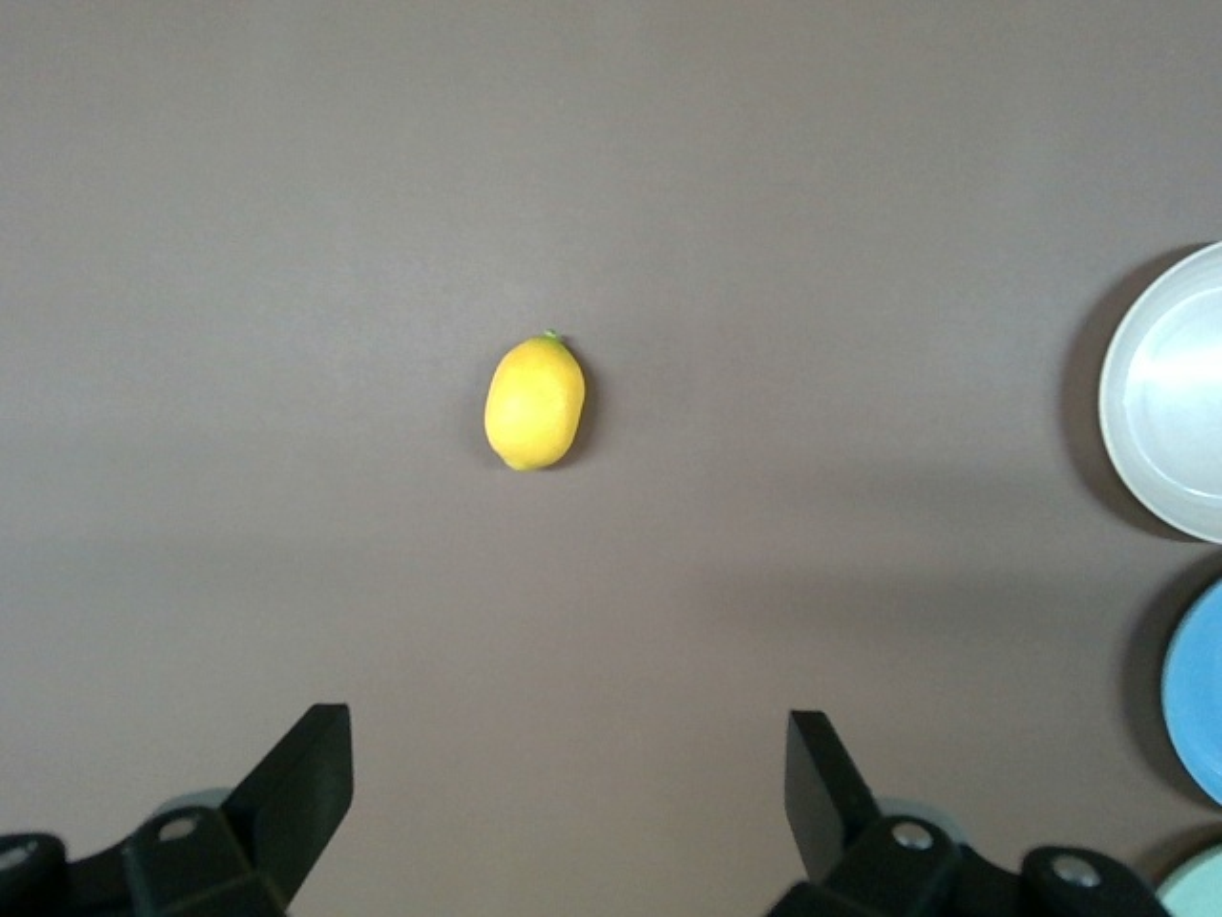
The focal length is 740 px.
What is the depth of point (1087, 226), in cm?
48.1
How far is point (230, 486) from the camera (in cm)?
54.6
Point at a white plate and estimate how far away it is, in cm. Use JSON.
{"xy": [1169, 392], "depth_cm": 48.1}
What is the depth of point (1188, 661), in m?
0.495
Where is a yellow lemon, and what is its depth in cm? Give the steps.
Pixel: (537, 402)
Edge pixels: (520, 471), (550, 333)
Apparent size = √((550 − 520)² + (471 − 333)²) = 141 px
True size ≈ 9.3 cm
Distance = focal length × true size ÷ apparent size = 740 × 9.3 ÷ 141 = 48.8 cm
